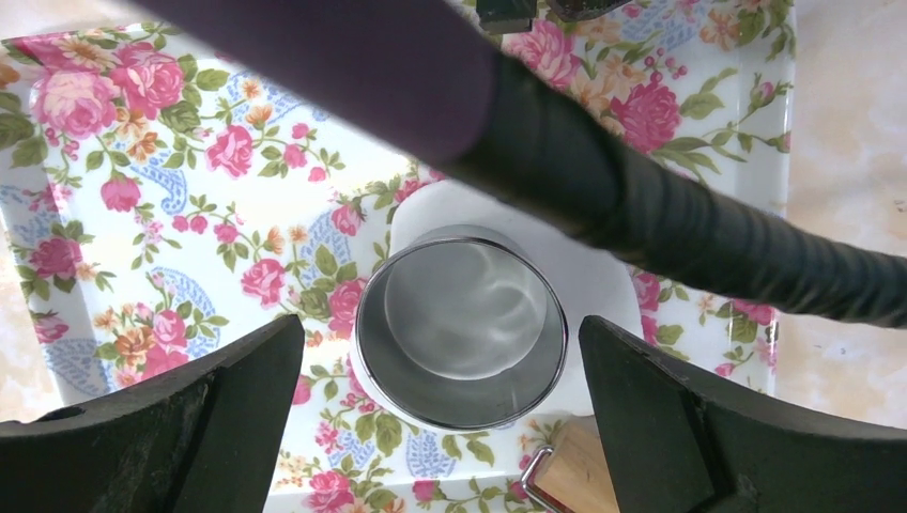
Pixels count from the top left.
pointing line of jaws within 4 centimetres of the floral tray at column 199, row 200 No
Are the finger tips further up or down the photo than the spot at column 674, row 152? Down
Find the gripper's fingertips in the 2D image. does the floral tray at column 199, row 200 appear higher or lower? Higher
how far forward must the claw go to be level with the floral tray Approx. 5.8 centimetres
